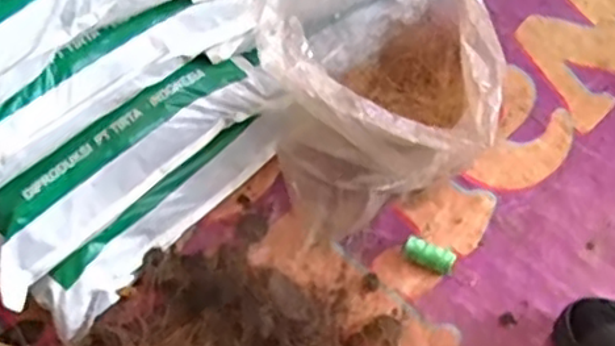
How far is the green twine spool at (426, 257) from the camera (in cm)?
80.5
